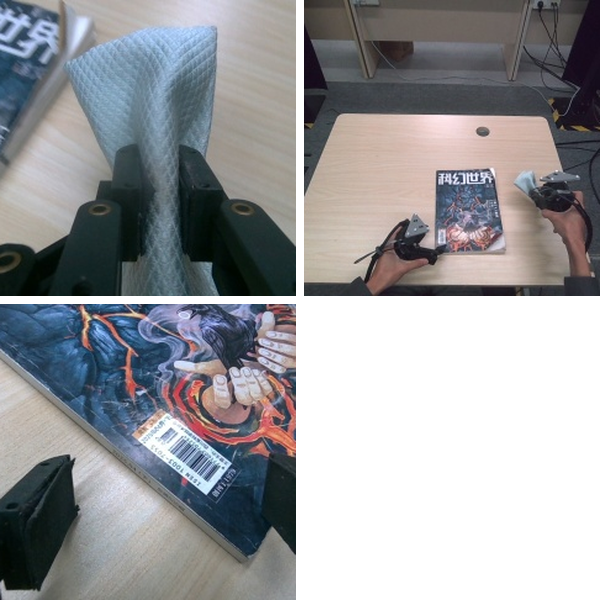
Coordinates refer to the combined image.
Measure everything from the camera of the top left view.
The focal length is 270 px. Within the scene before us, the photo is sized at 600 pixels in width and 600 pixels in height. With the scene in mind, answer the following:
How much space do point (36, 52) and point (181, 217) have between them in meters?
0.18

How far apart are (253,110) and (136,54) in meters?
0.15

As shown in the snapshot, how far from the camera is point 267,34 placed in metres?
0.25

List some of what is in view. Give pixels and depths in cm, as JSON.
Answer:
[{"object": "quilted wiping cloth", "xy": [154, 93], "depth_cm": 8.6}]

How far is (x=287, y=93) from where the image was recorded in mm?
225

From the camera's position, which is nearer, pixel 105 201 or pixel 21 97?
pixel 105 201

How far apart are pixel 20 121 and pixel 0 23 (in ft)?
0.31

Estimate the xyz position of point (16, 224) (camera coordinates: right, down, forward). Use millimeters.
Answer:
(-79, 46, 155)

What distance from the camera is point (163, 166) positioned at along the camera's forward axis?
0.272 feet

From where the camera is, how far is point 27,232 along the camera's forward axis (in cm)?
15.4

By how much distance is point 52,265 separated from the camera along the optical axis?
2.46 inches

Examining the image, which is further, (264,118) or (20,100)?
(264,118)

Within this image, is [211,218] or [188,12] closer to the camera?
[211,218]

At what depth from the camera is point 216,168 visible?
188mm

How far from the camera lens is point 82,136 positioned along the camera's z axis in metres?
0.18

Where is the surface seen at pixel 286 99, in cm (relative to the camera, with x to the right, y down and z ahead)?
(11.1, -3.9, 22.2)

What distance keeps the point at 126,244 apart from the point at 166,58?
0.06 m

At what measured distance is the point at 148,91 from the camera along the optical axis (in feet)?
0.29
